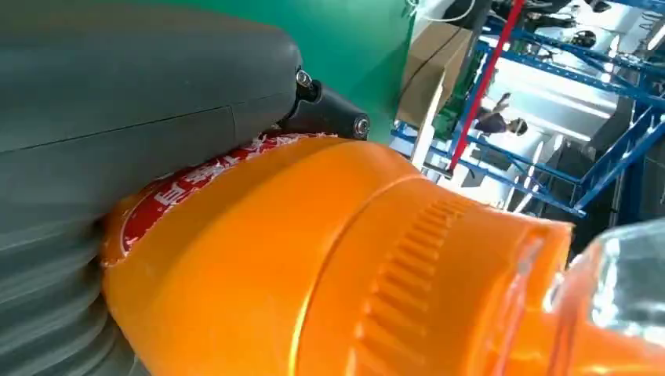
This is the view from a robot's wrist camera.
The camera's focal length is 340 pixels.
Camera-to-spot at (434, 53) range? Reply in plain English. Relative to the camera, the spot at (434, 53) sits at a depth of 774 mm.
